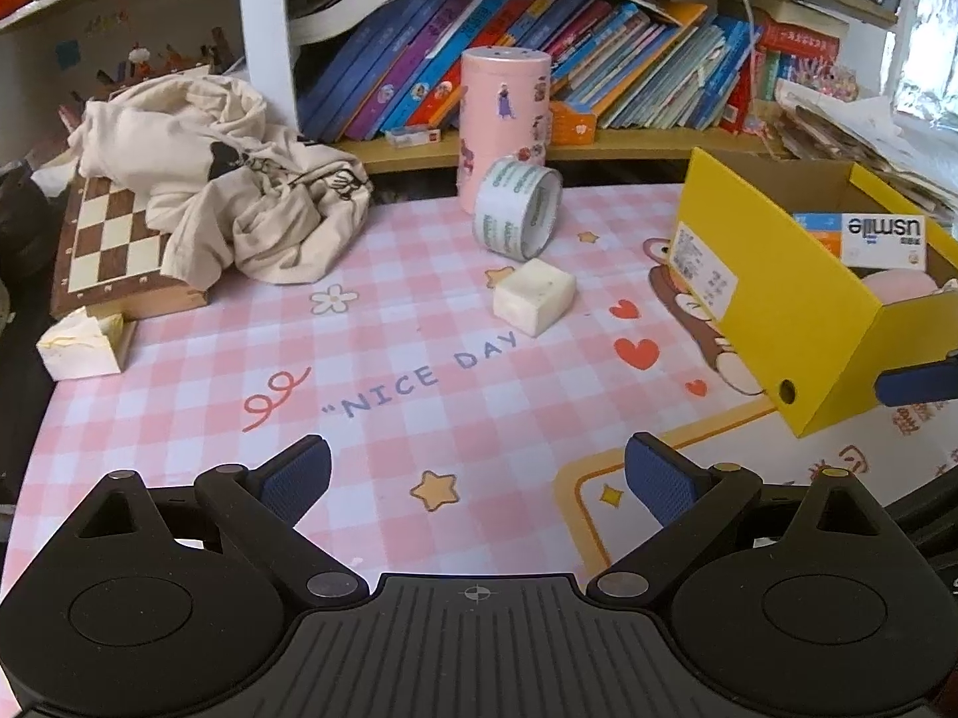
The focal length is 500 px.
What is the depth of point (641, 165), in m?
0.614
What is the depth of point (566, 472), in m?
0.271
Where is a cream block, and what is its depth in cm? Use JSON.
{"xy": [535, 297], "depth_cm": 34.7}
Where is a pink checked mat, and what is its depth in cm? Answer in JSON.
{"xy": [412, 393], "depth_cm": 31.4}
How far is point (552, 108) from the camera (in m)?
0.535
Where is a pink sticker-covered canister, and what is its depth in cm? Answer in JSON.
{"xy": [505, 108], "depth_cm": 40.6}
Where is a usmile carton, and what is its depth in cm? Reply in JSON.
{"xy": [867, 241], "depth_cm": 34.9}
